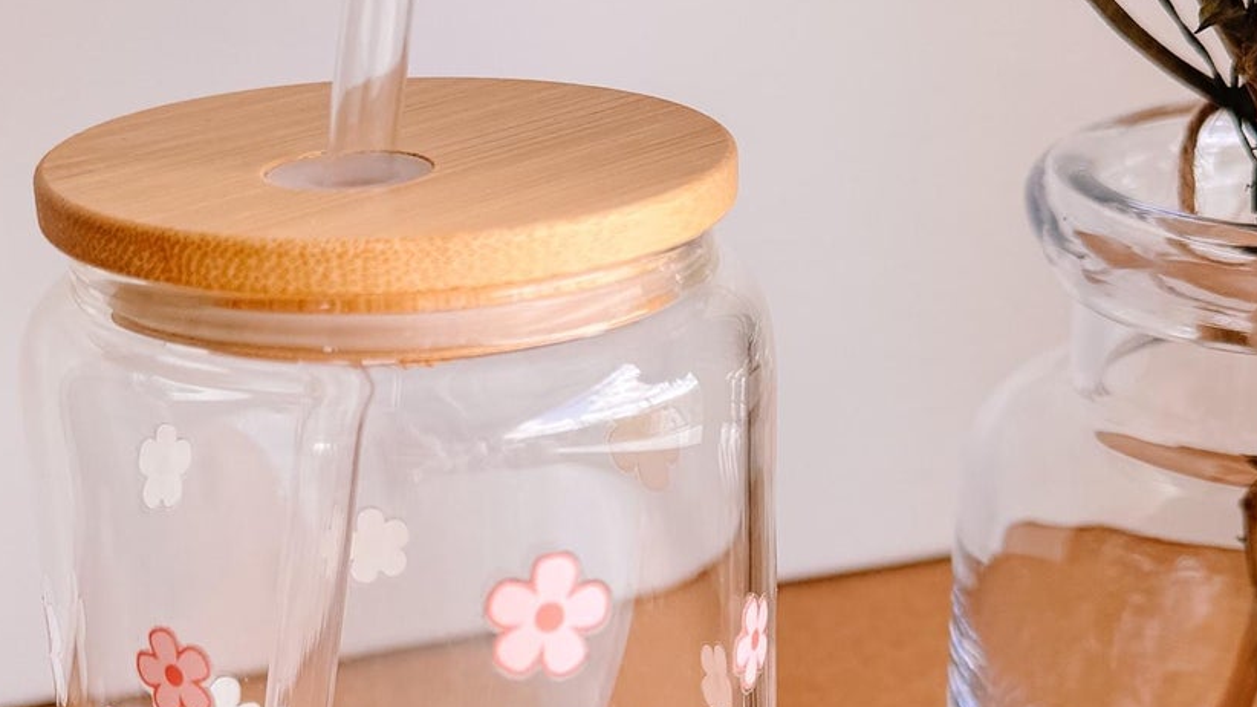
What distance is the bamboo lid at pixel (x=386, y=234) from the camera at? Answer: Approximately 0.386 metres.
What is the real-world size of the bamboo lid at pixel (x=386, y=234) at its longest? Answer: 0.069 metres, roughly.
